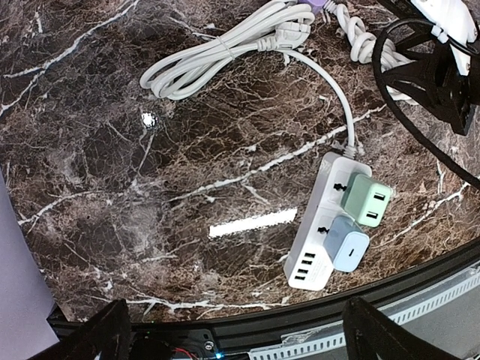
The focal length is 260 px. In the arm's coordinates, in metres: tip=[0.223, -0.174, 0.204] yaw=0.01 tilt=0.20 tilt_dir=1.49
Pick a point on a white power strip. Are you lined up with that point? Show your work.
White power strip: pixel (309, 266)
Going straight down, the gripper lands at: (234, 191)
Gap right in the image ≈ 0.081 m
Gap up in the image ≈ -0.083 m
Image right, in the arm's axes = (cos(yaw), sin(yaw)) = (cos(0.01), sin(0.01)) = (1.000, 0.010)
Image up, in the arm's axes = (-sin(yaw), cos(yaw)) = (-0.010, 1.000)
Move = gap right * image right + gap up * image up = 0.081 * (1.000, 0.010) + (-0.083) * (-0.010, 1.000) = (0.082, -0.082) m
New position = tip + move = (0.223, -0.174) + (0.082, -0.082) = (0.305, -0.256) m
Length of the move = sqrt(0.082^2 + (-0.082)^2) = 0.116 m
Lined up (within 0.02 m)? 0.116 >= 0.02, so no
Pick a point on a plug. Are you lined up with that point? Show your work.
Plug: pixel (365, 199)
Going straight down, the gripper lands at: (234, 191)
Gap right in the image ≈ 0.114 m
Gap up in the image ≈ 0.009 m (measured in the arm's xy plane; from this camera angle, the point appears below the landing spot)
Image right, in the arm's axes = (cos(yaw), sin(yaw)) = (cos(0.01), sin(0.01)) = (1.000, 0.010)
Image up, in the arm's axes = (-sin(yaw), cos(yaw)) = (-0.010, 1.000)
Move = gap right * image right + gap up * image up = 0.114 * (1.000, 0.010) + 0.009 * (-0.010, 1.000) = (0.114, 0.010) m
New position = tip + move = (0.223, -0.174) + (0.114, 0.010) = (0.337, -0.164) m
Length of the move = sqrt(0.114^2 + 0.010^2) = 0.114 m
Lined up (within 0.02 m)? 0.114 >= 0.02, so no
